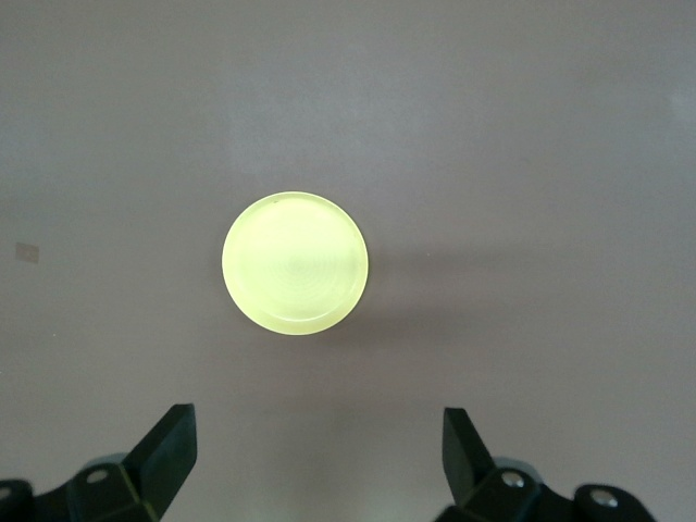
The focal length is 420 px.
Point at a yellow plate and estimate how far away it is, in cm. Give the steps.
Location: (294, 250)
Endpoints: (229, 230), (360, 296)
Span in the image = sqrt((360 - 229)**2 + (296 - 230)**2) = 147 px
True span ~ 18.9 cm
Depth = focal length * true span / span in the image = 420 * 18.9 / 147 = 54.0 cm
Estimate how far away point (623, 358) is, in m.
0.574
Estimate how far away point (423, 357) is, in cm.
57.6
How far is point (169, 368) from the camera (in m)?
0.581
